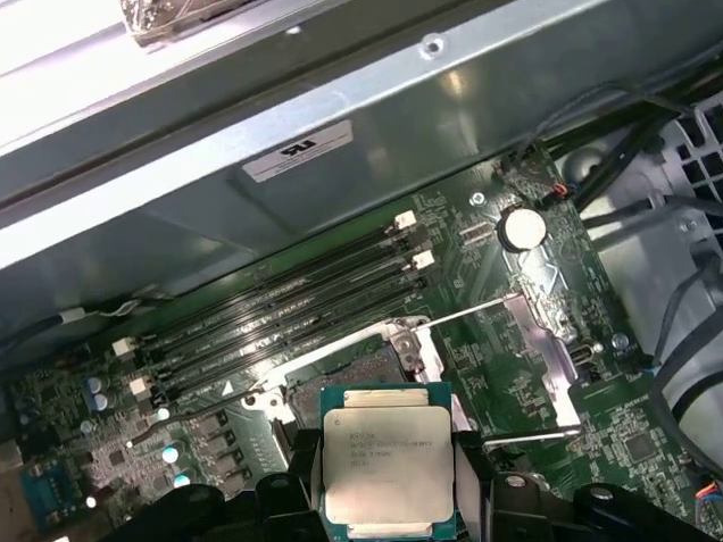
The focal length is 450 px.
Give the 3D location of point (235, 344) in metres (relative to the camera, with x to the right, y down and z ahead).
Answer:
(-0.063, 0.037, 0.226)

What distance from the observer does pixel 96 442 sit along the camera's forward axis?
226mm

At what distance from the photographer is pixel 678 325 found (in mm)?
237

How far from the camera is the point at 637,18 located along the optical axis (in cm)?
13.0

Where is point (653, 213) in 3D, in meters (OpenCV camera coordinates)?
(0.157, -0.031, 0.242)

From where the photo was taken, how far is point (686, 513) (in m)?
0.219

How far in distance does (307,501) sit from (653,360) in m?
0.169

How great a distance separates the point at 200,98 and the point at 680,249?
0.256m

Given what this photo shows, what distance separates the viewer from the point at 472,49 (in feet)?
0.270

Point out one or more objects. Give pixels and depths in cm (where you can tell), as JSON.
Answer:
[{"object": "thin locking lever", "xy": [534, 435], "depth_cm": 21.9}, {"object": "cpu cover", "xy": [553, 359]}]

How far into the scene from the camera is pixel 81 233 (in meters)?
0.082

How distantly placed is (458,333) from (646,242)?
0.378 feet

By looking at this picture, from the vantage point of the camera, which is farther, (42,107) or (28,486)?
(42,107)

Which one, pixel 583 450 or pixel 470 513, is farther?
pixel 583 450

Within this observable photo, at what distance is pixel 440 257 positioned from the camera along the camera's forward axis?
0.750 ft

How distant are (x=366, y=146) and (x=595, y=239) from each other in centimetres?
16.3

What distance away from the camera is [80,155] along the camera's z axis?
8.1 centimetres

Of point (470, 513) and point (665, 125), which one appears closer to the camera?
point (470, 513)
